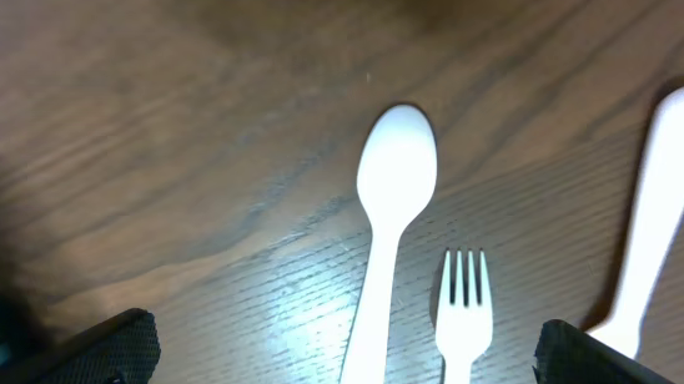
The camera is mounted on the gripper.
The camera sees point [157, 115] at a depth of 18.2 cm.
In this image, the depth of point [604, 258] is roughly 18.2 cm.
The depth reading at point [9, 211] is 19.9 cm.
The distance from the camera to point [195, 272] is 20.0 cm.
